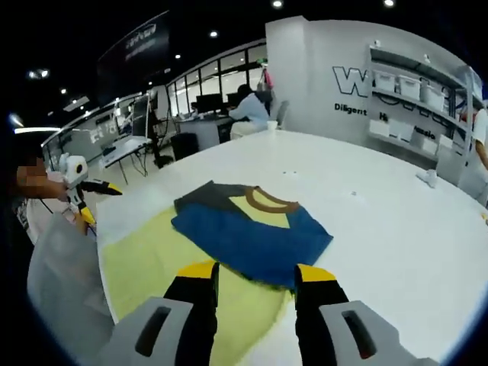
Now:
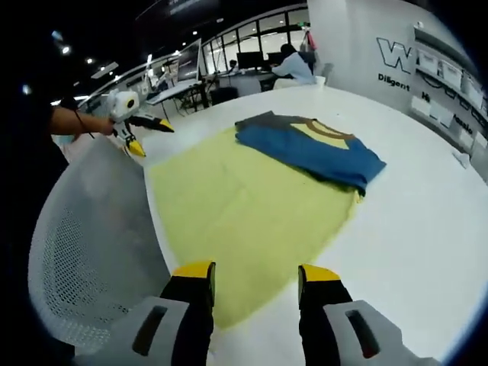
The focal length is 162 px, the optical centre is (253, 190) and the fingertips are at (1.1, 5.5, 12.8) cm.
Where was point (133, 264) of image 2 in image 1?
out of view
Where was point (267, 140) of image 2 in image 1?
[200, 227]
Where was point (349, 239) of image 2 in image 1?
[274, 341]
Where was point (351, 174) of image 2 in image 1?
[284, 268]
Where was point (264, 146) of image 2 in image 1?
[196, 236]
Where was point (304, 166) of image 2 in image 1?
[233, 264]
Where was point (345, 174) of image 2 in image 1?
[275, 271]
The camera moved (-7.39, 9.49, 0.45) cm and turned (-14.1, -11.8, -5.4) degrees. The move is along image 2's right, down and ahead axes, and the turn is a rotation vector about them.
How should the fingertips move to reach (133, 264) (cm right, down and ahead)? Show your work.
In image 1: out of view, so can't triangulate
Estimated depth ≈ 13.6 cm
Right of the camera ≈ -14.2 cm
Down from the camera ≈ 8.7 cm
Offset = (right, down, depth) - fingertips = (-14.2, 8.7, 13.6) - (1.1, 5.5, 12.8) = (-15.3, 3.2, 0.8) cm
Would closing now pinch that exact spot? no
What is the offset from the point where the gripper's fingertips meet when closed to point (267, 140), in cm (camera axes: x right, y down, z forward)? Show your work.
In image 1: (200, 227)
Lens distortion: too large to triangulate
Estimated depth ≈ 33.4 cm
Right of the camera ≈ 3.0 cm
Down from the camera ≈ -10.6 cm
Offset = (right, down, depth) - fingertips = (3.0, -10.6, 33.4) - (1.1, 5.5, 12.8) = (1.9, -16.1, 20.6) cm
Would closing now pinch that exact spot? no
